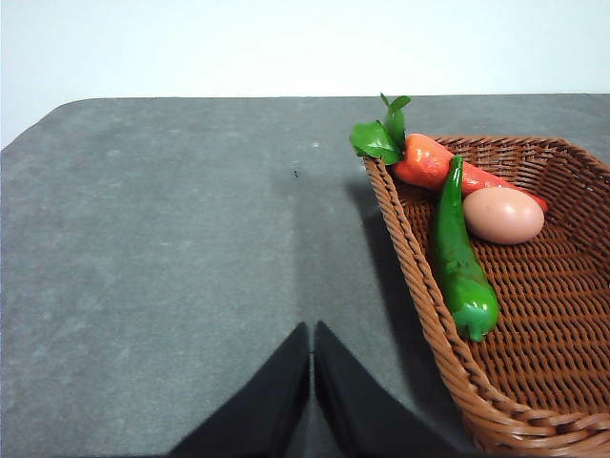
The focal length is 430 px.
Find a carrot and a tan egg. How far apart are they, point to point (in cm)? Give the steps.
Carrot: at (422, 167), depth ≈ 35.7 cm
Tan egg: at (502, 215), depth ≈ 32.6 cm
Offset across the image ≈ 6.6 cm
Depth offset = 35.7 - 32.6 = 3.1 cm
Straight-line distance = √(offset across the image² + depth offset²) = √(6.6² + 3.1²) = 7.3 cm
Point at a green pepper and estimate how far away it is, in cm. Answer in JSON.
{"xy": [469, 295], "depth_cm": 24.9}
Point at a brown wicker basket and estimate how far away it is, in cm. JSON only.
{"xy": [530, 388], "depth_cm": 23.9}
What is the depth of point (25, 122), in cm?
69.7
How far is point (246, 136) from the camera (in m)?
0.57
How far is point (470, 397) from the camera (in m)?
0.17
